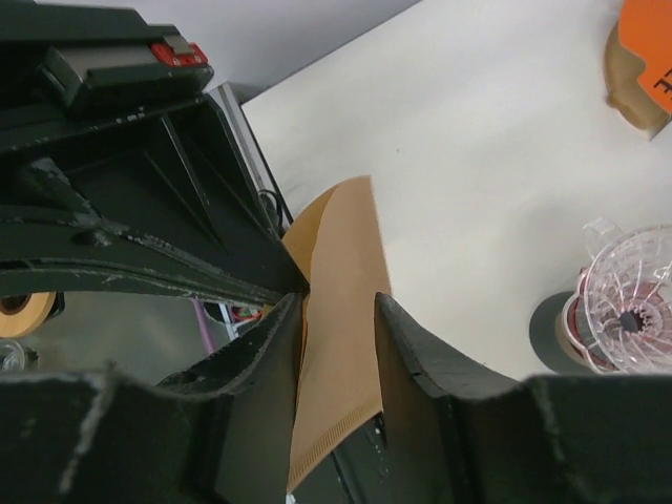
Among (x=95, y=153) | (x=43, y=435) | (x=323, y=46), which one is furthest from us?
(x=323, y=46)

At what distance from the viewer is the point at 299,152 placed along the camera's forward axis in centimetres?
57.2

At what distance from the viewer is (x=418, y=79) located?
0.557m

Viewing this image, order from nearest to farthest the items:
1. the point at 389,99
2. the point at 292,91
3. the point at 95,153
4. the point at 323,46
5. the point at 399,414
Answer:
the point at 399,414
the point at 95,153
the point at 389,99
the point at 292,91
the point at 323,46

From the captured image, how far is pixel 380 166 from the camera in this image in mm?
537

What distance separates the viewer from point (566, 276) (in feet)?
1.467

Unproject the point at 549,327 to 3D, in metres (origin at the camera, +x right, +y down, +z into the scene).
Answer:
(0.212, 0.074, 0.414)

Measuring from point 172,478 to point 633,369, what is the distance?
318 millimetres

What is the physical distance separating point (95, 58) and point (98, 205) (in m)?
0.036

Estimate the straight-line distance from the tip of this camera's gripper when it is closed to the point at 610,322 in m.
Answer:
0.256

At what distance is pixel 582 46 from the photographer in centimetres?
51.3

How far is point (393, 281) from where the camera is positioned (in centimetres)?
49.3

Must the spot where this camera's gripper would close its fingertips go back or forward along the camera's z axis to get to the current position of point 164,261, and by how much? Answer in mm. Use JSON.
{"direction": "back", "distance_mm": 30}

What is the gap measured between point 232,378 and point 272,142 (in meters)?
0.550

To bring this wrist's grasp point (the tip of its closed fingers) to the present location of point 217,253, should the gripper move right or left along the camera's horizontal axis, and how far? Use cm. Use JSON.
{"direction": "left", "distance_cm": 3.8}

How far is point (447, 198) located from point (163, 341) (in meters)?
0.411

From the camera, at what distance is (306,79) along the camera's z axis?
0.603m

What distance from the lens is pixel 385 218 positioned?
51.6 centimetres

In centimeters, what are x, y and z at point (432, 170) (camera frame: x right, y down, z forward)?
(11.5, -10.6, 51.8)

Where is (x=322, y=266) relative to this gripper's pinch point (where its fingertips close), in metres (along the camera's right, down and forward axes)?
(-0.006, -0.012, 0.011)

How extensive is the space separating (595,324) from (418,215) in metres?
0.259

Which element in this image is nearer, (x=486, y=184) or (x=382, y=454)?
(x=382, y=454)

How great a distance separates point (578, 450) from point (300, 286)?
129 millimetres

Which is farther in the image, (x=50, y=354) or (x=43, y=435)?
(x=50, y=354)

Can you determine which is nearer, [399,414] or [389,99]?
[399,414]

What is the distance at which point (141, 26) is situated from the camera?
11.3cm

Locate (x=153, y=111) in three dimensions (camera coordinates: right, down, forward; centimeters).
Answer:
(-5.4, -4.1, 11.7)
